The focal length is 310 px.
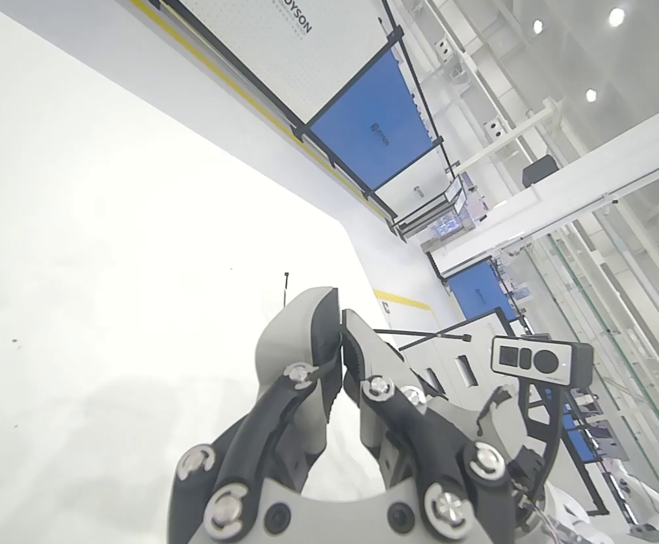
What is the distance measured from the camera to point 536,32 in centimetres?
428.7

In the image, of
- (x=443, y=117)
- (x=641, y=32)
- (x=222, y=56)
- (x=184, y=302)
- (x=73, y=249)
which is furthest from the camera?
(x=443, y=117)

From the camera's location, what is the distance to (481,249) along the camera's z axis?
3883 millimetres

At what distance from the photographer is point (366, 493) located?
33.0cm

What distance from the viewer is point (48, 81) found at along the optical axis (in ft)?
0.967

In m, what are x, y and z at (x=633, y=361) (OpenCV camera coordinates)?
(4.333, 1.254, 3.790)

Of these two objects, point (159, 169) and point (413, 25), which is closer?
point (159, 169)

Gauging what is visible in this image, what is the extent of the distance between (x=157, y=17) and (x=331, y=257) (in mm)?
1987

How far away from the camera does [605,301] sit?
405.5 cm

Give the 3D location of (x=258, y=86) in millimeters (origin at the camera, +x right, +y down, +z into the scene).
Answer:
(-484, -1267, 2231)

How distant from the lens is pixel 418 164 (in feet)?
10.488

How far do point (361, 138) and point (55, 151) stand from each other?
2.744 m

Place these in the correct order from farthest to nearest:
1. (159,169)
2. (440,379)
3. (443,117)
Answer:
(443,117) → (440,379) → (159,169)

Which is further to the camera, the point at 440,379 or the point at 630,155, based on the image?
the point at 630,155

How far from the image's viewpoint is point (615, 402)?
374.6 cm

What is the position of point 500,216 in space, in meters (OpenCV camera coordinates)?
(2.208, -0.696, 3.780)

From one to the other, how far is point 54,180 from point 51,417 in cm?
18.6

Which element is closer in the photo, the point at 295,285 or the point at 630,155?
the point at 295,285

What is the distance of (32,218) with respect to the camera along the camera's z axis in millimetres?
224

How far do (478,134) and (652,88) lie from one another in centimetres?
211.3

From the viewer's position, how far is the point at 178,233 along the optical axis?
326mm

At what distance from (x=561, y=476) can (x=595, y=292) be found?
4.594m

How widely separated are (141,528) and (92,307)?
0.155m
